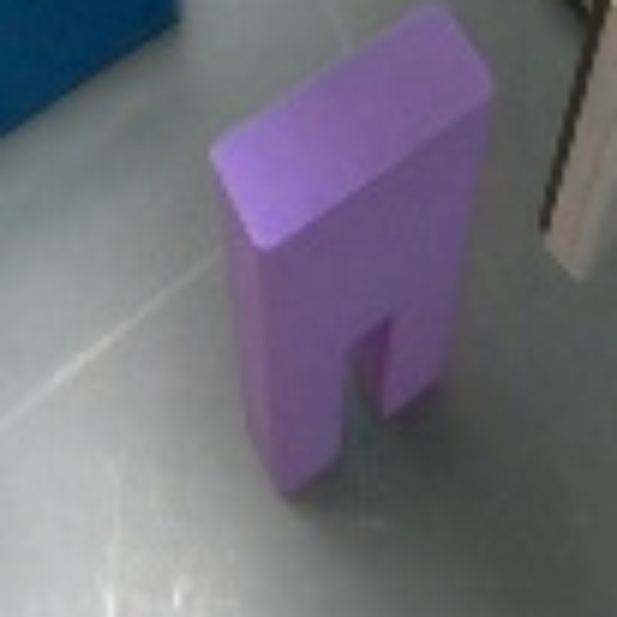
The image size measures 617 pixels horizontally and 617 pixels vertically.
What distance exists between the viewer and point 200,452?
0.846 ft

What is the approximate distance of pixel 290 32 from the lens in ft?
1.008

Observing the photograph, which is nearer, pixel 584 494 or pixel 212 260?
pixel 584 494

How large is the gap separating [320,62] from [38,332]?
0.358ft

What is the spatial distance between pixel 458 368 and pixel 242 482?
2.53 inches

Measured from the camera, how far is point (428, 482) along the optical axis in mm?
254

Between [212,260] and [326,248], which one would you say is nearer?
[326,248]

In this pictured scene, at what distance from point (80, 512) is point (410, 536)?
0.283ft

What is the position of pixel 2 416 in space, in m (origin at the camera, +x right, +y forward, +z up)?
(-0.084, 0.262, -0.022)

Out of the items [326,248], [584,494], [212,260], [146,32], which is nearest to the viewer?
[326,248]

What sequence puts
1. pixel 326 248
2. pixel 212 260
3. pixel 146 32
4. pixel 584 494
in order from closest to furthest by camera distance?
1. pixel 326 248
2. pixel 584 494
3. pixel 212 260
4. pixel 146 32

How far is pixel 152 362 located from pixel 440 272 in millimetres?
91

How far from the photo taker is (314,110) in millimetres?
174

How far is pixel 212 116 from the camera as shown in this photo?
296 millimetres

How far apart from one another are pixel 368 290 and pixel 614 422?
9.6 centimetres

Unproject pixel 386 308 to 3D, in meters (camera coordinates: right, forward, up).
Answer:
(0.018, 0.212, 0.000)

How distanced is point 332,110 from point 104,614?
0.402 feet

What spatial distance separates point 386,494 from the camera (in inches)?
9.96

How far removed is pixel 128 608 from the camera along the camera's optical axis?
244 millimetres

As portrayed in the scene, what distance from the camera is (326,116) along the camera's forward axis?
17.4 cm

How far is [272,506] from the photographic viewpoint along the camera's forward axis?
0.252 meters

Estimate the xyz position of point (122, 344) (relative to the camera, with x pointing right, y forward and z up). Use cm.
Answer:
(-5.3, 26.9, -0.7)
